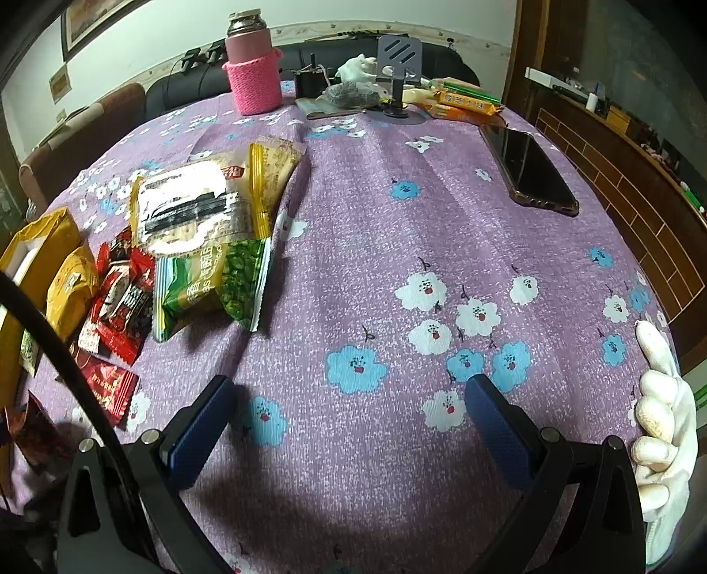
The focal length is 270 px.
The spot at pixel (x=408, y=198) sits 18.0 cm from the camera.
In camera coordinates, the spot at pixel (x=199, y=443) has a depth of 7.1 cm.
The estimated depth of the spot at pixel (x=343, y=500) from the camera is 8.3 cm.
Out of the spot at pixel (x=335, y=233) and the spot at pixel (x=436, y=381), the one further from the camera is the spot at pixel (x=335, y=233).
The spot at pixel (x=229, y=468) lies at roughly 8.9 cm from the camera.
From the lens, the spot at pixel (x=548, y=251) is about 15.3 cm away.
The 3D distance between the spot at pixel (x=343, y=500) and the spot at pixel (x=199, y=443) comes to 5.7 cm.
